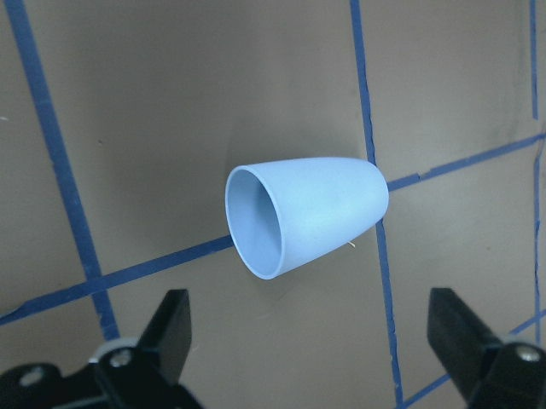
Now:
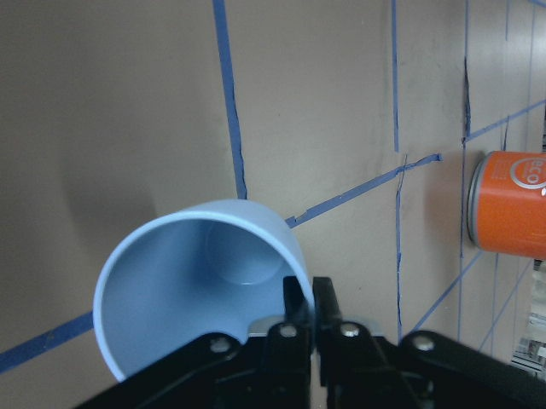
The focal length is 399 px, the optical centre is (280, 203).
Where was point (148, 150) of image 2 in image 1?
[300, 115]
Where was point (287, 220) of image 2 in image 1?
[408, 176]
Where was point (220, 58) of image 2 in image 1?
[354, 44]
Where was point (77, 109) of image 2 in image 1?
[257, 88]
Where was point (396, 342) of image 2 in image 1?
[533, 312]
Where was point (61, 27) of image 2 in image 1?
[249, 36]
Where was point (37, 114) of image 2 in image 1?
[234, 92]
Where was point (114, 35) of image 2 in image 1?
[280, 37]
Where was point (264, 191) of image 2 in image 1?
[390, 150]
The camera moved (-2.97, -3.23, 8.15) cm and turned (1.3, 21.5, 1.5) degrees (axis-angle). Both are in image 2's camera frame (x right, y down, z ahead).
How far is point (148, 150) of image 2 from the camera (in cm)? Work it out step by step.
Match in image 1: (300, 115)
Lens distortion: small
Corrected for the turn = (300, 115) rotated by (-1.3, -21.5, -1.5) degrees = (143, 122)
Parallax in y = 122 - 150 = -28 px
Pixels from centre = 122 - 203 = -81 px
Depth = (focal length × move down - pixels from centre × move ahead) / parallax = (399 × (-3.23) - (-81) × 8.15) / (-28) = (-1288.77 - (-660.15)) / (-28) = -628.62 / (-28) = 22.5 cm
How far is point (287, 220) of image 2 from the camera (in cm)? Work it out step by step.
Match in image 1: (408, 176)
Lens distortion: small
Corrected for the turn = (408, 176) rotated by (-1.3, -21.5, -1.5) degrees = (253, 185)
Parallax in y = 185 - 220 = -35 px
Pixels from centre = 185 - 203 = -18 px
Depth = (focal length × move down - pixels from centre × move ahead) / parallax = (399 × (-3.23) - (-18) × 8.15) / (-35) = (-1288.77 - (-146.7)) / (-35) = -1142.07 / (-35) = 32.6 cm
